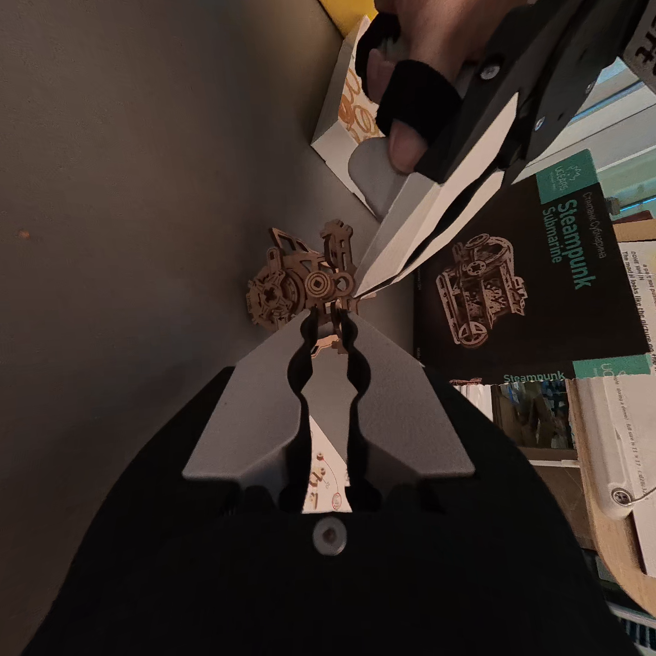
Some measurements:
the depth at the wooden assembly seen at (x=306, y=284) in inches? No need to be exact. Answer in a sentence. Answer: The depth of the wooden assembly seen at (x=306, y=284) is 6 in.
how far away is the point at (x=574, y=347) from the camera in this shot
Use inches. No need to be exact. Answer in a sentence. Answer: The camera sees the point at (x=574, y=347) at a depth of 8 in.
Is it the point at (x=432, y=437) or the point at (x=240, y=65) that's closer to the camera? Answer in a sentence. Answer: Checking the point at (x=432, y=437) against the point at (x=240, y=65), the one with less depth is the point at (x=432, y=437).
